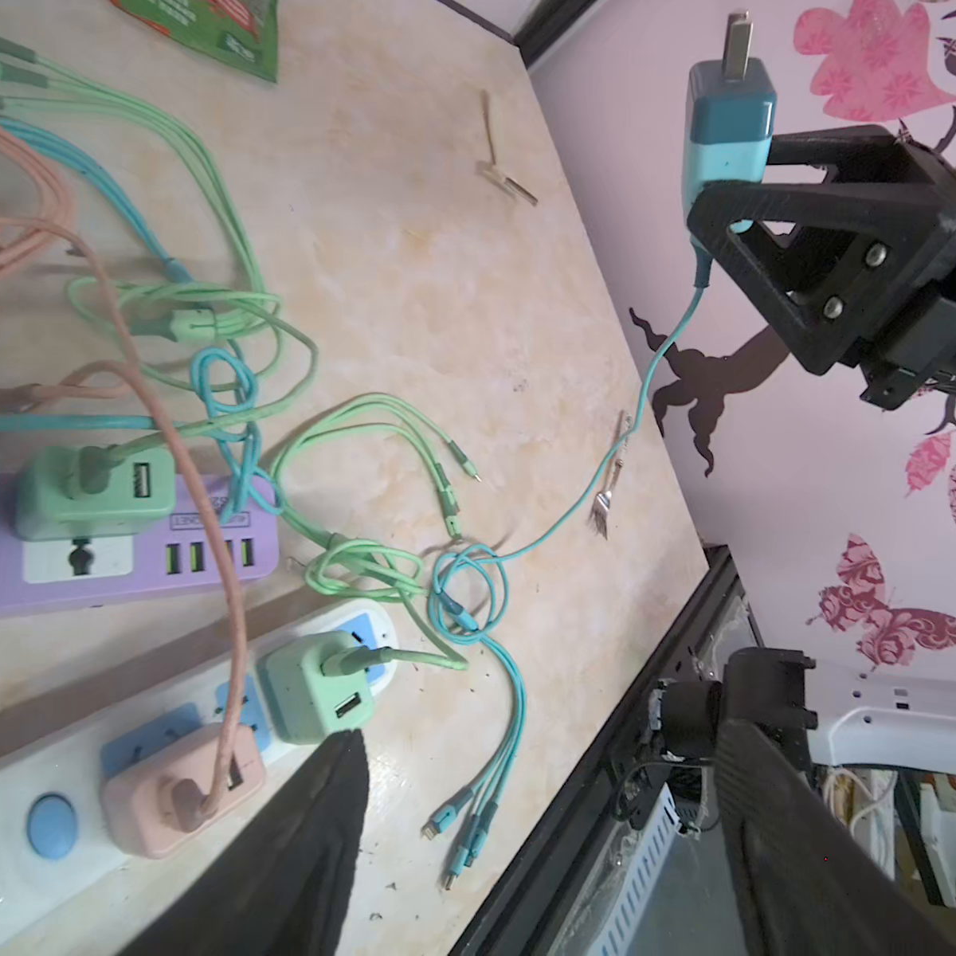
1. To tow the plug located at [86, 495] closer to the centre of the photo, which side of it should the rope be tied to, left or right?
Right
2. A crop window starts centred on the image; to bring it closer to the plug located at [86, 495], should it slide left or right?
Left
